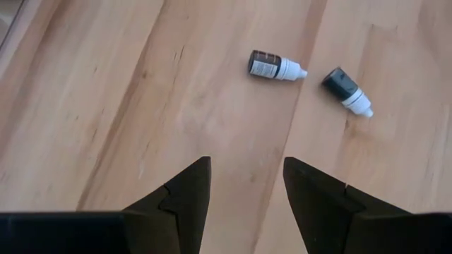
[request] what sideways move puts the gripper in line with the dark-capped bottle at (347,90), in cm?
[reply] 8.9 centimeters right
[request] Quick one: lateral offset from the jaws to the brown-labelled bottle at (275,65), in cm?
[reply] 2.9 centimeters right
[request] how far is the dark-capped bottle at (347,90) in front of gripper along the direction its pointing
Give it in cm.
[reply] 9.3 centimeters
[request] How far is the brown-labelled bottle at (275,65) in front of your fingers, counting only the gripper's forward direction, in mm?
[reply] 97 millimeters
